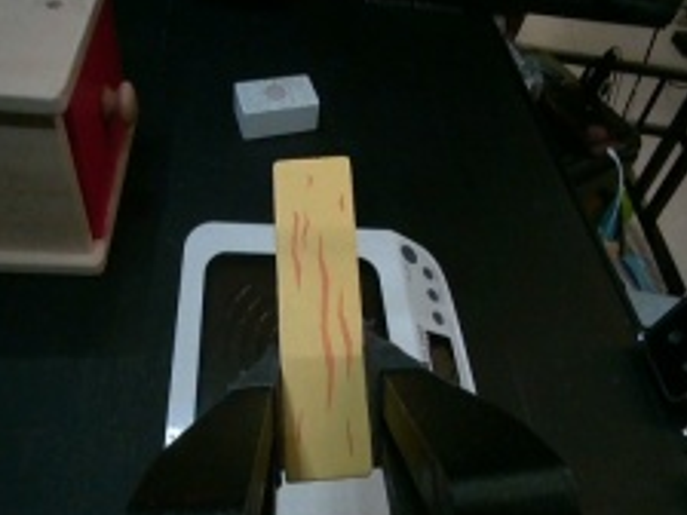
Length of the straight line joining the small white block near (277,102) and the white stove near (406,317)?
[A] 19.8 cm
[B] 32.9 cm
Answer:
[A]
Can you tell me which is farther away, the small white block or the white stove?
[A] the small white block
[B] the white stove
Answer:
[A]
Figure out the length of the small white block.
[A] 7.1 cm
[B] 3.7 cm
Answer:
[A]
